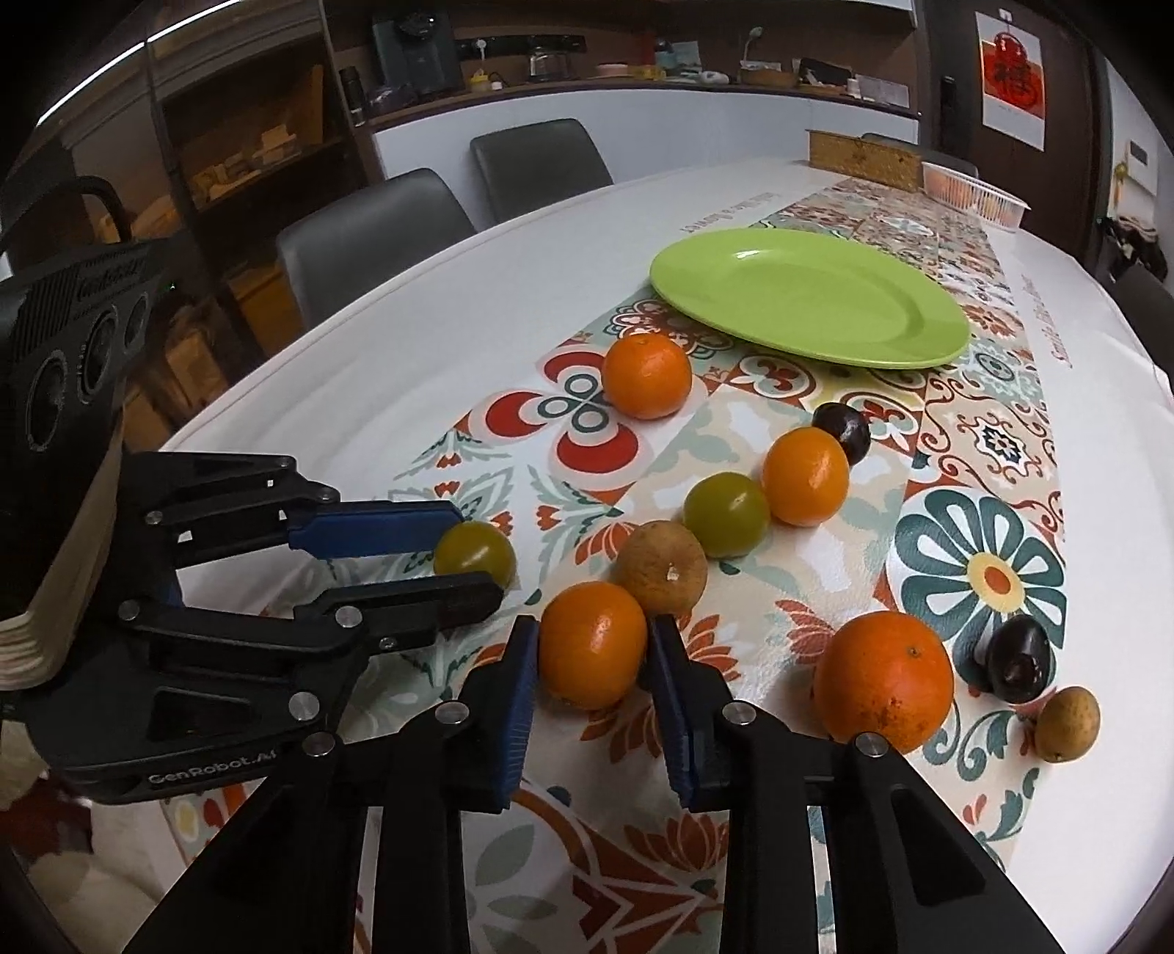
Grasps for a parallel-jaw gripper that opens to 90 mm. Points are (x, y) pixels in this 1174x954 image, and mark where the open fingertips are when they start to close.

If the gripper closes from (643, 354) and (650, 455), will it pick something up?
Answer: Yes

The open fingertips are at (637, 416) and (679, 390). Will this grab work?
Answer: No

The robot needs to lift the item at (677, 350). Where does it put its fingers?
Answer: [[601, 445], [696, 363]]

